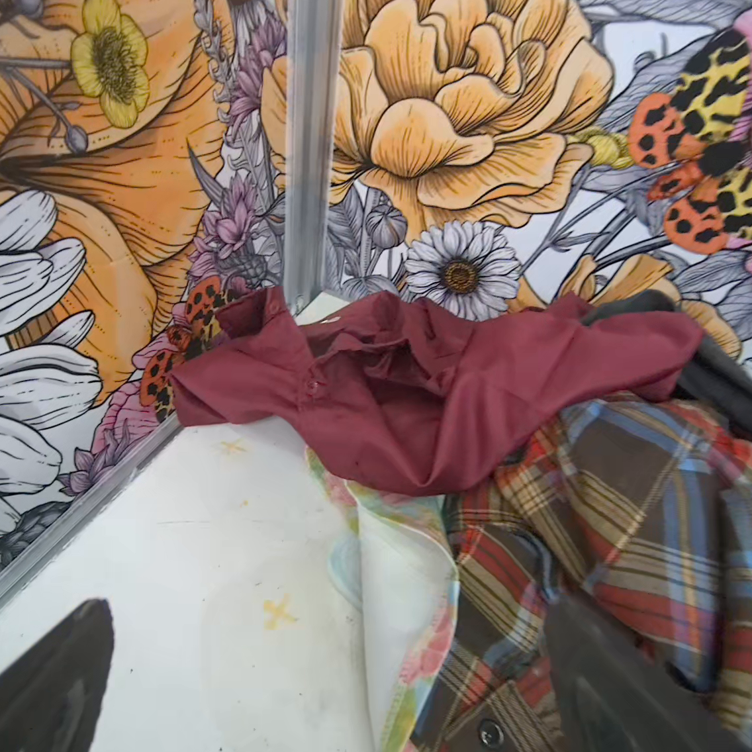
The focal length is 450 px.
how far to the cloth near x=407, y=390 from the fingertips Approximately 23.3cm.
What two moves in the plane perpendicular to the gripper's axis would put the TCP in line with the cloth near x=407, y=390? 5.7cm to the right, 6.6cm down.
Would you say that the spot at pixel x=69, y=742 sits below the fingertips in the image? Yes.
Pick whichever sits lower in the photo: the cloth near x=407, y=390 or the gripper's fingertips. The gripper's fingertips.
